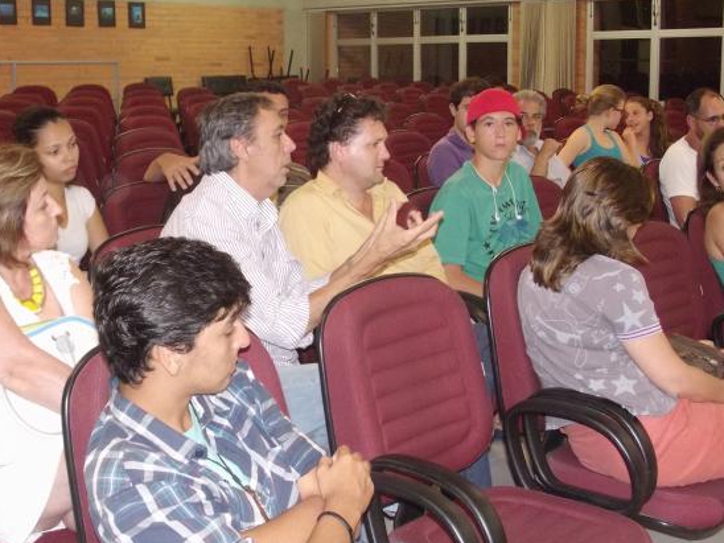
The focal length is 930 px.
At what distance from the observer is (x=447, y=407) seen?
7.69 feet

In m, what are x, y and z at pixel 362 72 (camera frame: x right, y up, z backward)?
(0.01, 3.77, -17.49)

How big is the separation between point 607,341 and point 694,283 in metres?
0.94

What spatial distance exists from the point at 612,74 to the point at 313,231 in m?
12.0

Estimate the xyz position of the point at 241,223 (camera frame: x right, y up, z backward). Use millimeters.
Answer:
(-349, 137, -2668)

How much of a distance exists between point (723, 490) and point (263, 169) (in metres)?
1.54

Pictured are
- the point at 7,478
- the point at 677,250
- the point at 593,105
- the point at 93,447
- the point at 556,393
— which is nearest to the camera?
the point at 93,447

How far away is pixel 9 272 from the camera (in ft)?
7.01

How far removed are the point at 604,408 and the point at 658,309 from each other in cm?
87

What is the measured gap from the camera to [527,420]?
250 centimetres

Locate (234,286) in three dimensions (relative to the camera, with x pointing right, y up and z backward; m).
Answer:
(-0.22, -0.03, -1.63)

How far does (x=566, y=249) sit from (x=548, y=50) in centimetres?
1238

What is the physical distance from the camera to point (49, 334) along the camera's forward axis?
2.12 m

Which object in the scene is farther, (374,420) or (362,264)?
(362,264)

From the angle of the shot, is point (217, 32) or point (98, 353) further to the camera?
point (217, 32)

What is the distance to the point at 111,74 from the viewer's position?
49.6ft

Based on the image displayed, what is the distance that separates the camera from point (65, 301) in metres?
2.24

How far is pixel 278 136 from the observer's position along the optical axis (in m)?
2.82

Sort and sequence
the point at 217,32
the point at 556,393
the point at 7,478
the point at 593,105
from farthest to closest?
the point at 217,32
the point at 593,105
the point at 556,393
the point at 7,478

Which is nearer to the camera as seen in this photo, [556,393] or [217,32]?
[556,393]

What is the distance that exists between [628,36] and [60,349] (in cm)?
1300

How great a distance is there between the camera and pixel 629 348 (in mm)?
2364

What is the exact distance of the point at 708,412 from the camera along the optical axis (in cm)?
245
